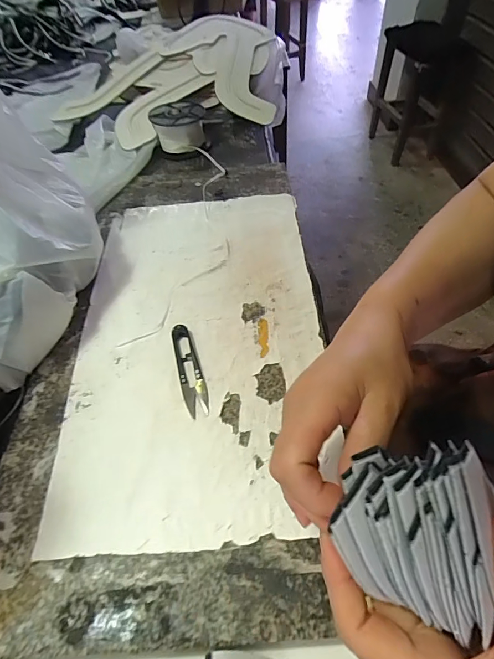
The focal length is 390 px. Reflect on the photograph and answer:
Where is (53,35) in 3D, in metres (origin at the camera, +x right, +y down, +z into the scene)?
(-0.559, -0.850, 1.128)

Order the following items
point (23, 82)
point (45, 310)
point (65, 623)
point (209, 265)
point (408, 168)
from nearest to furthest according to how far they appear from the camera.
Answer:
point (65, 623), point (45, 310), point (209, 265), point (23, 82), point (408, 168)

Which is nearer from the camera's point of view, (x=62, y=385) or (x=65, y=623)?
(x=65, y=623)

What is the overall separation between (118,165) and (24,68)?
2.355 ft

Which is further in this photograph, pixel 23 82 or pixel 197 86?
pixel 23 82

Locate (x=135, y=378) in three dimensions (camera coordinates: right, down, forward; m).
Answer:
(-0.108, 0.048, 0.380)

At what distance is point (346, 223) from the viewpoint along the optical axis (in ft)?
5.779

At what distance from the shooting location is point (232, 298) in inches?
17.33

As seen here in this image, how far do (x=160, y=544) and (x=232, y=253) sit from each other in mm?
323

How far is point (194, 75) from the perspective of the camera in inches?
30.07

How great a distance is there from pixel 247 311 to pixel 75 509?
0.794ft

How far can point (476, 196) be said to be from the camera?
330 mm

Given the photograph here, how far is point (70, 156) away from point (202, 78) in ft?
0.966

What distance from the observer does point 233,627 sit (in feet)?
0.835

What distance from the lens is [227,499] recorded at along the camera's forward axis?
304 millimetres

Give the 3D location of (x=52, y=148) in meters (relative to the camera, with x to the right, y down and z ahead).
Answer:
(-0.379, -0.353, 0.758)

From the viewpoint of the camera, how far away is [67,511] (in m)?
0.307

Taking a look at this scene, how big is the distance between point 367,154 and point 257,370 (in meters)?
2.092

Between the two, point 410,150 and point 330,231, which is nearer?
point 330,231

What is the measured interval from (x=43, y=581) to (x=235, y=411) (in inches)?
7.33

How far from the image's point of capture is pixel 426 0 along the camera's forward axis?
1.676m

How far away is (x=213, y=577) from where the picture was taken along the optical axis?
27.3cm

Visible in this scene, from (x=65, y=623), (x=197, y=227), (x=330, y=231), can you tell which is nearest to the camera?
(x=65, y=623)
